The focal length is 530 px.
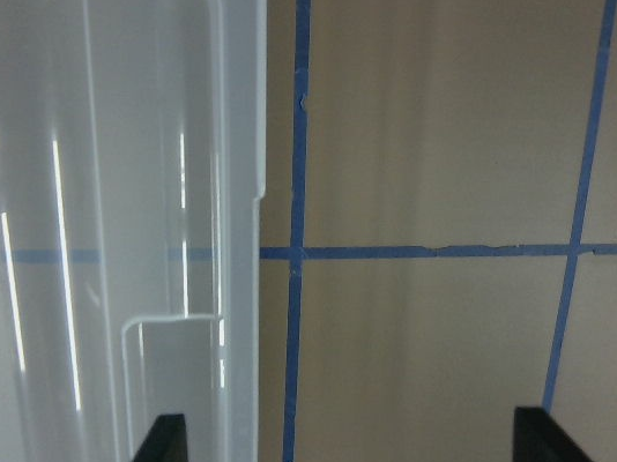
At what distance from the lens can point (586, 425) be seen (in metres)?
0.508

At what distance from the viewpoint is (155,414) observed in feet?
1.411

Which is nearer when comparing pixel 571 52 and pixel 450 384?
pixel 571 52

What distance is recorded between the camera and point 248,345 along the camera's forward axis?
223 mm

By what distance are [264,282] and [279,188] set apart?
0.245ft

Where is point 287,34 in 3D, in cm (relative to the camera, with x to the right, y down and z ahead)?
(-1.5, -13.6, 36.8)

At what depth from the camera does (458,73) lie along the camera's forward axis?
0.395m

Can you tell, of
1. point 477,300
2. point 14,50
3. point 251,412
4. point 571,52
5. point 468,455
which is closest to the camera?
point 251,412

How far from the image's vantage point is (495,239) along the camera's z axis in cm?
43.8

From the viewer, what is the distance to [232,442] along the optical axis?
241mm

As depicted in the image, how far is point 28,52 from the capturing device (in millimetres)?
345

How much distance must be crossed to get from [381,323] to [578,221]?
7.33 inches

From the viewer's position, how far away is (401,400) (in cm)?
46.5

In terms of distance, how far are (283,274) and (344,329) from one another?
7.1cm

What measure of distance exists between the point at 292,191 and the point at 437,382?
0.215 m

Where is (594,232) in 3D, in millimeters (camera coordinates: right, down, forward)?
(243, 1, 451)

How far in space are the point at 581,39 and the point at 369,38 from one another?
6.59 inches

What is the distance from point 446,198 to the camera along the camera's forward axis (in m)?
0.421

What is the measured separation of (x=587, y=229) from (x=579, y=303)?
6.8 cm

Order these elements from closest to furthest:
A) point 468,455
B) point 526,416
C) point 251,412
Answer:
1. point 526,416
2. point 251,412
3. point 468,455

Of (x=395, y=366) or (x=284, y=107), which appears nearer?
(x=284, y=107)

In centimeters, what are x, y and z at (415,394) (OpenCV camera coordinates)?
(9.3, 14.2, 46.6)
